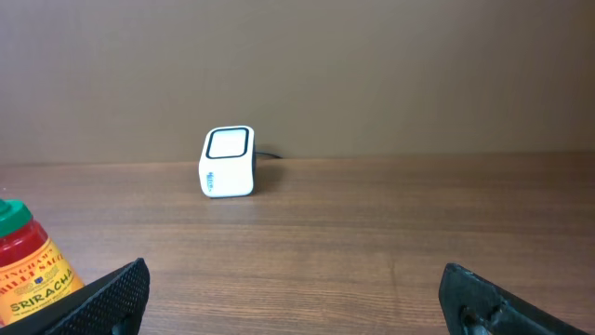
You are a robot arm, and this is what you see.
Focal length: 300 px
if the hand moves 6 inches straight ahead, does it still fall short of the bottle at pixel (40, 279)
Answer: no
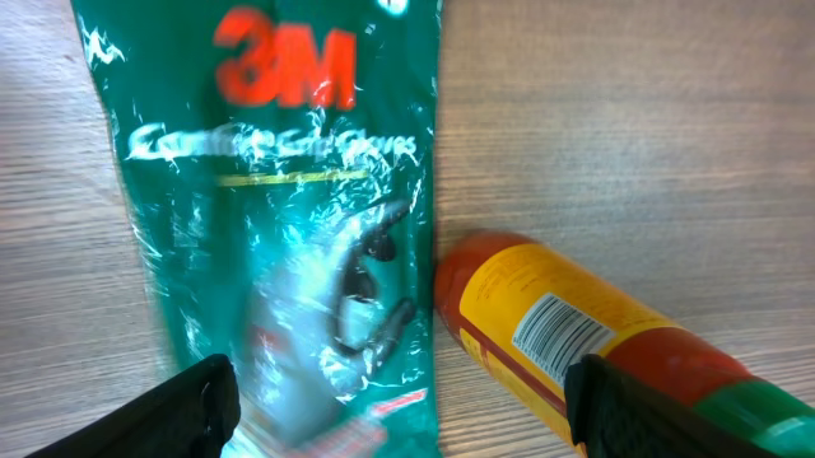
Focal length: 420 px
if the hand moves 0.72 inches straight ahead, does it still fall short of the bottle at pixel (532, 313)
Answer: yes
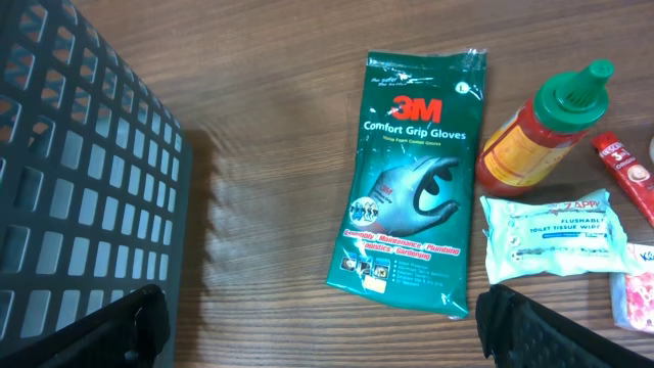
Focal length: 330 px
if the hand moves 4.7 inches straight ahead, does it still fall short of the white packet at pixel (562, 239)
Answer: yes
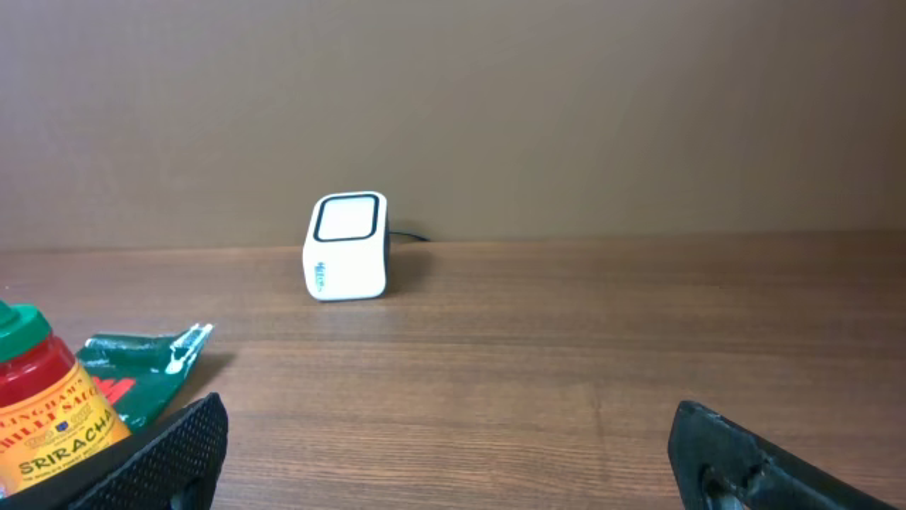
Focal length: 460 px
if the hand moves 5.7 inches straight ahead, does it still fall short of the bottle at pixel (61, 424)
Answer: no
